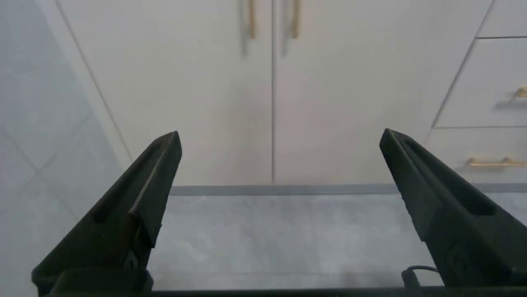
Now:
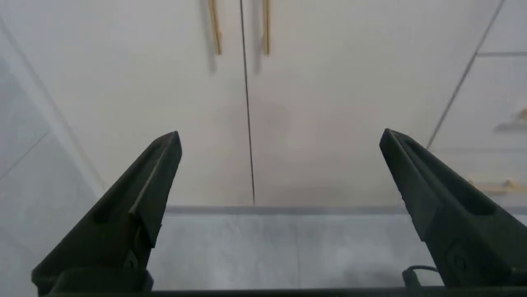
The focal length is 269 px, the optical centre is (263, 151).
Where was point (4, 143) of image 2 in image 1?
[57, 120]
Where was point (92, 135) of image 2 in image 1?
[129, 115]
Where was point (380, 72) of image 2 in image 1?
[392, 54]
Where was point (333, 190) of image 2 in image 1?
[346, 168]
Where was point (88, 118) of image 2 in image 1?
[128, 99]
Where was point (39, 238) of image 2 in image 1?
[82, 208]
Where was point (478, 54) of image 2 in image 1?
[478, 38]
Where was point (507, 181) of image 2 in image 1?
[506, 158]
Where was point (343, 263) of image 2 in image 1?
[355, 237]
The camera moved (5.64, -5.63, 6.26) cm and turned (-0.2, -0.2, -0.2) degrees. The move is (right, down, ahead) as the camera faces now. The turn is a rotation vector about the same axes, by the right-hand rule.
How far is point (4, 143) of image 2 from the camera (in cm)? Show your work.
Match in image 1: (57, 120)
Lens distortion: small
With the camera's turn undone = (57, 120) rotated by (0.2, 0.2, 0.2) degrees = (59, 118)
Disparity in x = 59 - 4 = 55 px
Pixels from centre = 59 - 263 = -204 px
Depth = (focal length · move right - pixels from centre · move ahead) / disparity = (269 · 5.64 - (-204) · 6.26) / 55 = (1517.16 - (-1277.04)) / 55 = 2794.2 / 55 = 50.8 cm
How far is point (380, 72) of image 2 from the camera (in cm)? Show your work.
Match in image 1: (392, 54)
Lens distortion: small
With the camera's turn undone = (392, 54) rotated by (0.2, 0.2, 0.2) degrees = (394, 53)
Disparity in y = 53 - 72 = -19 px
Pixels from centre = 53 - 151 = -98 px
Depth = (focal length · move down - pixels from centre · move ahead) / disparity = (269 · (-5.63) - (-98) · 6.26) / (-19) = (-1514.47 - (-613.48)) / (-19) = -900.99 / (-19) = 47.4 cm
